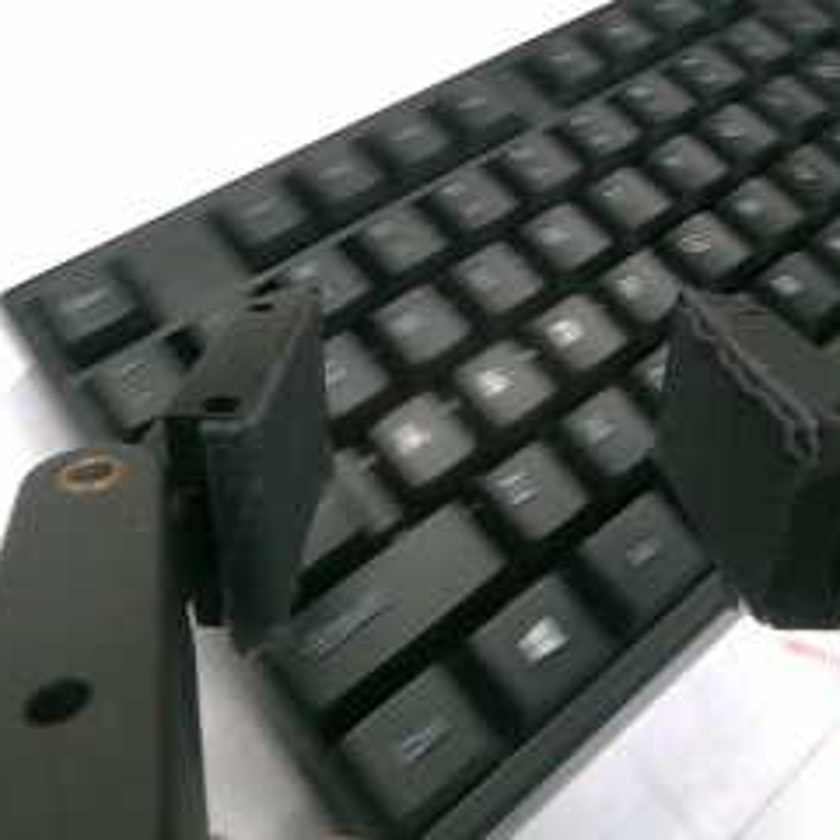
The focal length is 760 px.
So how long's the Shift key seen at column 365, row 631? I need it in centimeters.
3.8 cm.
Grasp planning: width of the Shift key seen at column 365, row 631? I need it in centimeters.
1.6 cm.
